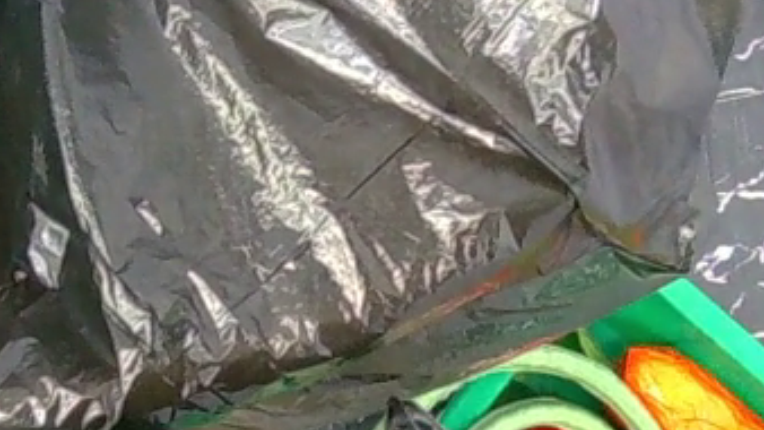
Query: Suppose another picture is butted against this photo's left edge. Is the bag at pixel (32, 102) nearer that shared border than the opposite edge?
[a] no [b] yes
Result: b
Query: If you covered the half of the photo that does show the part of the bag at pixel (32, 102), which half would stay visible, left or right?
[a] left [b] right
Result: b
